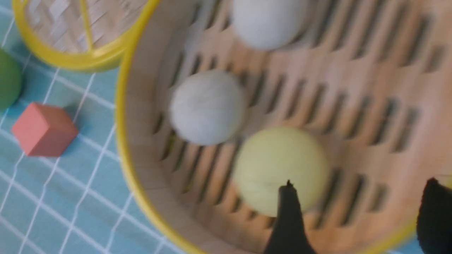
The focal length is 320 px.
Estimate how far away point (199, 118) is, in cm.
19.9
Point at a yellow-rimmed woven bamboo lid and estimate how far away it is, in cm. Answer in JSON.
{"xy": [74, 30], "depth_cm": 31.1}
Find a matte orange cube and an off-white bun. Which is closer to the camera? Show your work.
Matte orange cube: at (44, 129), depth ≈ 29.9 cm
Off-white bun: at (207, 101), depth ≈ 19.7 cm
Comparison: 19.7 < 29.9
Closer: off-white bun
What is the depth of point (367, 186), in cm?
19.7
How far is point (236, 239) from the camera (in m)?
0.219
